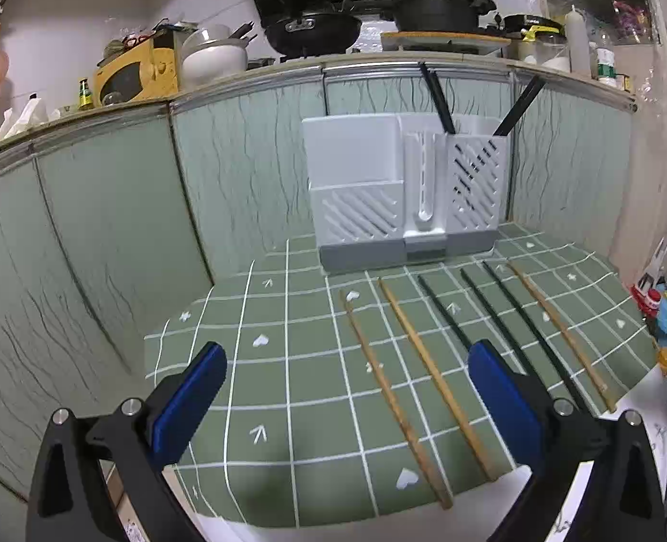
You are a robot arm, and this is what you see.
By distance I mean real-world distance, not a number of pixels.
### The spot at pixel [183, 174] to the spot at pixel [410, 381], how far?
About 82.3 centimetres apart.

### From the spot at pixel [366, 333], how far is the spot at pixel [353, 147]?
About 19.7 centimetres, straight-line.

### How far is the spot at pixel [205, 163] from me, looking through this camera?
Its depth is about 72.5 centimetres.

